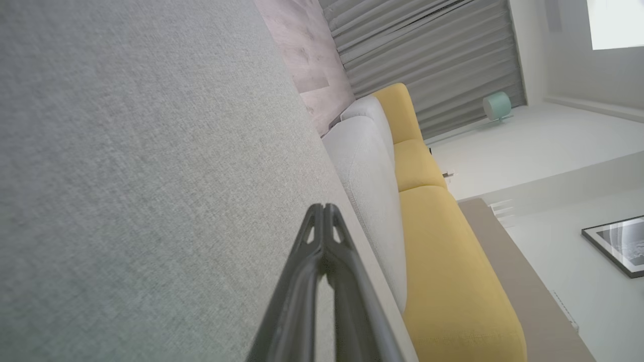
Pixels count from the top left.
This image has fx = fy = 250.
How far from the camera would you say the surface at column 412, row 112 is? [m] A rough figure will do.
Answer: 2.7 meters
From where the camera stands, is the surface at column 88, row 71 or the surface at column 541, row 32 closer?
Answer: the surface at column 88, row 71
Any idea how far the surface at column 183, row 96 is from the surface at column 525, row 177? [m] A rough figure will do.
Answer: 2.3 meters
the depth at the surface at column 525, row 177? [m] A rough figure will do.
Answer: 1.8 meters
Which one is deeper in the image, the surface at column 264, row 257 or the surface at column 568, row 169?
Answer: the surface at column 568, row 169
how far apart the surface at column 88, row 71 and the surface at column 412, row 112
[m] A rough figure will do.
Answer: 2.9 meters
